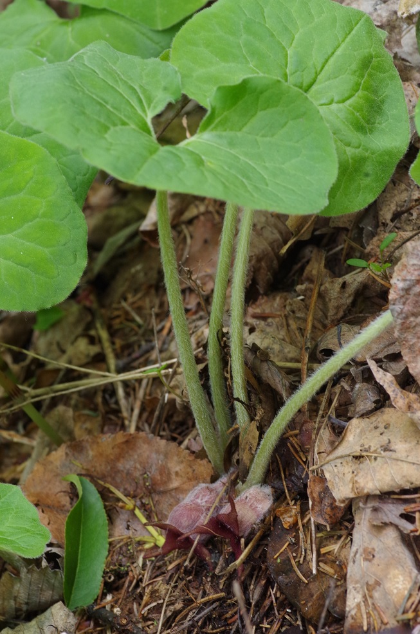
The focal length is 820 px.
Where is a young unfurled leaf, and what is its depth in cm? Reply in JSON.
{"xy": [85, 545], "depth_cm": 30.4}
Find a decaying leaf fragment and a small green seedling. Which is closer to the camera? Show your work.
Decaying leaf fragment: at (118, 470), depth ≈ 33.1 cm
Small green seedling: at (375, 265), depth ≈ 29.8 cm
Comparison: 29.8 < 33.1
Closer to the camera: small green seedling
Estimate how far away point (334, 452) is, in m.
0.275
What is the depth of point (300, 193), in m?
0.243
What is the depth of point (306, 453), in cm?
28.8
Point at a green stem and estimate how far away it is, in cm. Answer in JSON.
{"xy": [185, 336], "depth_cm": 29.3}
